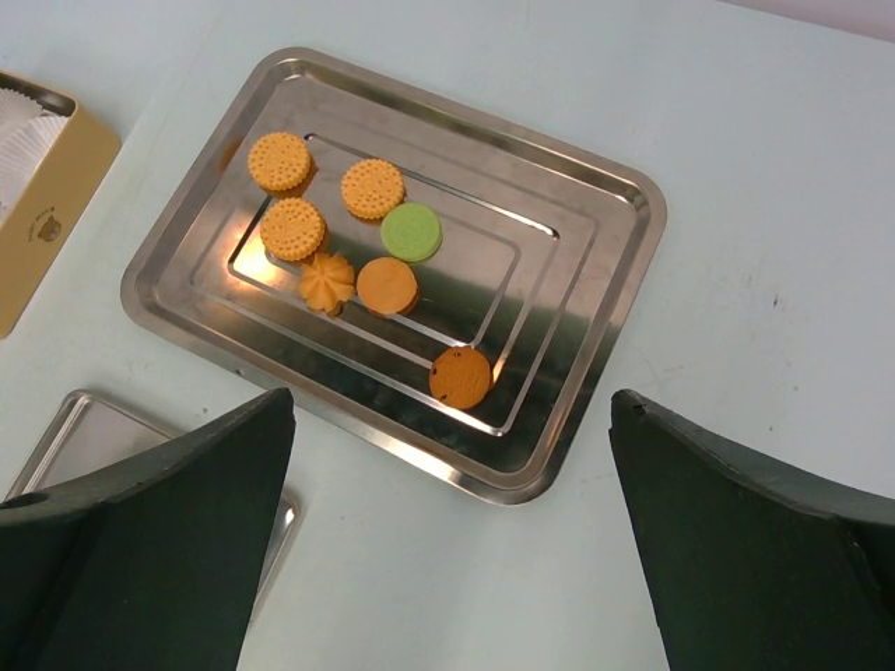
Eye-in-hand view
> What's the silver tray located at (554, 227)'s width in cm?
About 34.6cm.
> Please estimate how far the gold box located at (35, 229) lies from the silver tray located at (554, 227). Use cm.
About 38.6cm, straight-line.
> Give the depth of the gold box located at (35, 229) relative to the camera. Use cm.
Around 40.3cm.
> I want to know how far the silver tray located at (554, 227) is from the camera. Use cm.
Roughly 40.3cm from the viewpoint.
